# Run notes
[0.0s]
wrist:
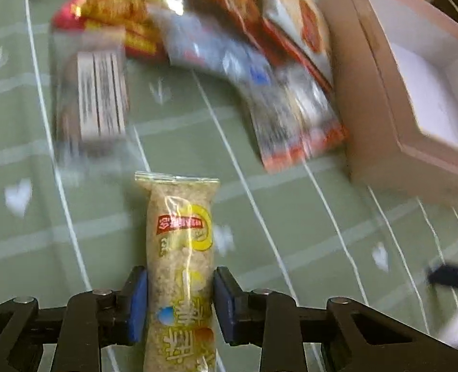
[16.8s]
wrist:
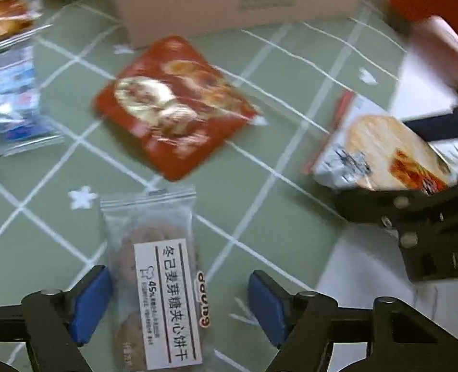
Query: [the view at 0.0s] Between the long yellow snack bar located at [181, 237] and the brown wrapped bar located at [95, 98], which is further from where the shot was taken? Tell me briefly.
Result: The brown wrapped bar is the farther one.
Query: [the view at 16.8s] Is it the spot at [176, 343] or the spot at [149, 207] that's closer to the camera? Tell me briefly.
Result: Going with the spot at [176, 343].
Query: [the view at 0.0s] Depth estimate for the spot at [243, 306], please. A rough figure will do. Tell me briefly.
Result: Around 11 centimetres.
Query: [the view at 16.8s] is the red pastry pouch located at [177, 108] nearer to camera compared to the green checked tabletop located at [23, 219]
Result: no
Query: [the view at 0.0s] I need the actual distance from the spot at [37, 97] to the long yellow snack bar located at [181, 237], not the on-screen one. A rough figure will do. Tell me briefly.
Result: Around 12 centimetres.
